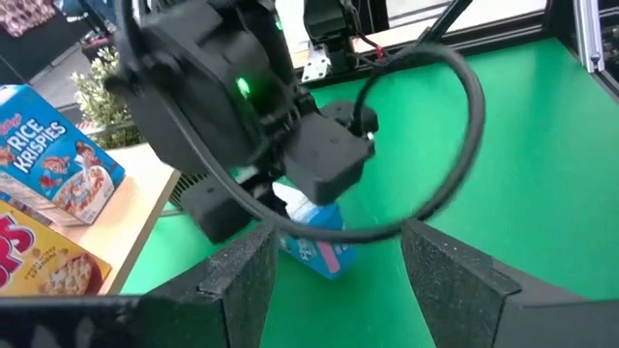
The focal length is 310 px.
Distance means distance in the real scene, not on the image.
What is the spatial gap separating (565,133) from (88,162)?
1.805ft

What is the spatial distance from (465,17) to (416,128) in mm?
318

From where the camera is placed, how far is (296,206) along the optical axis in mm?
309

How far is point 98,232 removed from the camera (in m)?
0.304

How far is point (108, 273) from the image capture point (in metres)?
0.263

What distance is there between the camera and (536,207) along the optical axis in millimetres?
339

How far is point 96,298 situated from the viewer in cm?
3.6

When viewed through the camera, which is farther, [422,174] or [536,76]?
[536,76]

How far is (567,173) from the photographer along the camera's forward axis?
1.161 feet

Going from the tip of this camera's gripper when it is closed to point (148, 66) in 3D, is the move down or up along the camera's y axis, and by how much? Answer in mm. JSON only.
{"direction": "up", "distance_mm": 68}

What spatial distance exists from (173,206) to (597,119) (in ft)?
2.008

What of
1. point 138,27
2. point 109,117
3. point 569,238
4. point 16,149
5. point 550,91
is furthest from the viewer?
point 550,91

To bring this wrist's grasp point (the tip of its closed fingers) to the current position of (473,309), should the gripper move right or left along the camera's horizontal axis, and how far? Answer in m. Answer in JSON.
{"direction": "right", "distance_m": 0.025}

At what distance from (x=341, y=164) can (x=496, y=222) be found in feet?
0.788

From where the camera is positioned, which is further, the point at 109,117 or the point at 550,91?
the point at 550,91

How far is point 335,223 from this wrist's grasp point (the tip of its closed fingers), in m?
0.201

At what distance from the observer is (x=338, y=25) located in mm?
533

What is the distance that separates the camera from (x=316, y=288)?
1.163ft

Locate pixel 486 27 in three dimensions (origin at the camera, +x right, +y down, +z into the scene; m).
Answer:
(0.314, -0.271, 0.561)

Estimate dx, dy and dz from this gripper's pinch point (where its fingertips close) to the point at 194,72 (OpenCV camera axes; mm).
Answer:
(-63, -66, 31)

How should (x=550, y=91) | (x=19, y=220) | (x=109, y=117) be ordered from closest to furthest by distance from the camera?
1. (x=19, y=220)
2. (x=109, y=117)
3. (x=550, y=91)

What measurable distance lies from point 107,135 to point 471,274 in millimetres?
448

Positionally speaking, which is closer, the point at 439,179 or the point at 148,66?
the point at 148,66

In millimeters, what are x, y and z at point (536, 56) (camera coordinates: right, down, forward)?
(359, -193, 496)

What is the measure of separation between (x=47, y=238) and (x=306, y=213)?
0.199 m

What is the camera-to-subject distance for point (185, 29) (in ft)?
0.474

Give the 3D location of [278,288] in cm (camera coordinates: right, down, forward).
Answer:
(-4.0, 13.1, 36.9)
